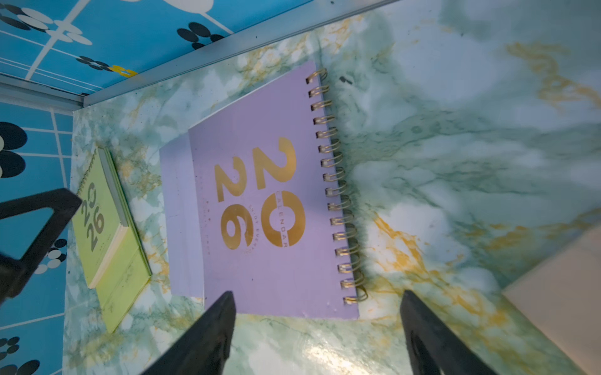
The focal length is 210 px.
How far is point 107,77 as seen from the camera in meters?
0.344

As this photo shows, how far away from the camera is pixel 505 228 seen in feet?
0.325

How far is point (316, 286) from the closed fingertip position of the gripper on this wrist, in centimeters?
3.5

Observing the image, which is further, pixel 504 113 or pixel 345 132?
pixel 345 132

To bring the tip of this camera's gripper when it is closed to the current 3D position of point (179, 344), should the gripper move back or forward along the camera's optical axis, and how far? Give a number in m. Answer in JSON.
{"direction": "back", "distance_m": 0.031}

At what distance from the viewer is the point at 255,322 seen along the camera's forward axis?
0.555 feet

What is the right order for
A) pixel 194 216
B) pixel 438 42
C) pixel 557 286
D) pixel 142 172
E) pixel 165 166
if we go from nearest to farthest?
1. pixel 557 286
2. pixel 438 42
3. pixel 194 216
4. pixel 165 166
5. pixel 142 172

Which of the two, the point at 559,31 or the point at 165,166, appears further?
the point at 165,166

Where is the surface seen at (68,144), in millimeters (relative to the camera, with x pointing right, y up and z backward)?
(-496, 73, -426)

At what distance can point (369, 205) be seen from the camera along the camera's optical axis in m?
0.129

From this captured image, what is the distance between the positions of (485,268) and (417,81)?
9.8 cm

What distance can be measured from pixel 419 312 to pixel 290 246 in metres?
0.081

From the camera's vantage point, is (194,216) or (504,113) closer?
(504,113)

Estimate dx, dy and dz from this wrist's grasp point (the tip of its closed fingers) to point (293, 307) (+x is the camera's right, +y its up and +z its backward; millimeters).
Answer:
(-13, -25, -41)

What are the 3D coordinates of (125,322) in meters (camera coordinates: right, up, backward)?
(-0.246, -0.170, -0.276)

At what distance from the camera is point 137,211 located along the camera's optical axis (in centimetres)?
27.1

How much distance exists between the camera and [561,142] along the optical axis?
0.091 metres

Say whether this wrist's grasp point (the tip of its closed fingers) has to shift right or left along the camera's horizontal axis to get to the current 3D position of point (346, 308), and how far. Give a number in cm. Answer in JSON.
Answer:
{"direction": "right", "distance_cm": 1.9}

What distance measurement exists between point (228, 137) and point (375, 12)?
0.437ft

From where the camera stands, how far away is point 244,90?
18.5cm

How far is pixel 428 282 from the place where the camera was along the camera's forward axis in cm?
11.3

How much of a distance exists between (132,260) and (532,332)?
0.369 metres

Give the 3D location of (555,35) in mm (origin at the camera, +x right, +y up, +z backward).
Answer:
(108, 62, -93)

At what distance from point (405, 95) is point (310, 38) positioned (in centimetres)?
8.2

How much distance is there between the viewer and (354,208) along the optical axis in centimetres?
13.3

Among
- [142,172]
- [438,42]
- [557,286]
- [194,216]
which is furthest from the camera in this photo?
[142,172]

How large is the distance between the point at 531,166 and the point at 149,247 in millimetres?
346
